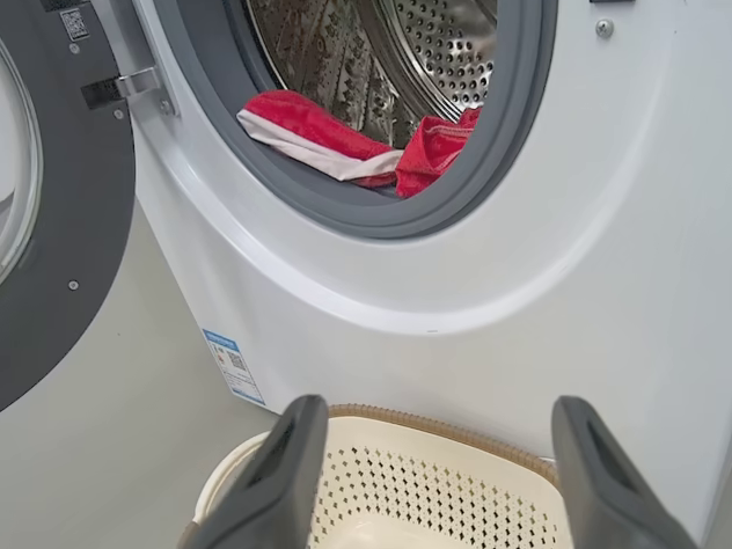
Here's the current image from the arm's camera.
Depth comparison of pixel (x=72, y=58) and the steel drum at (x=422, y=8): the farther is the steel drum at (x=422, y=8).
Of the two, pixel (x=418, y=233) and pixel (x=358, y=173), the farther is pixel (x=358, y=173).
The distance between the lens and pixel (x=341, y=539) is 54 centimeters.
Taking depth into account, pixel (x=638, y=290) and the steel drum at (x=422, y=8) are 44 centimeters apart.
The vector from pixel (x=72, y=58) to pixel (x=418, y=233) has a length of 30 centimeters.
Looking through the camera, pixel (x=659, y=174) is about 27 centimeters away.
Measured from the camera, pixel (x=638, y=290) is 30 centimeters away.
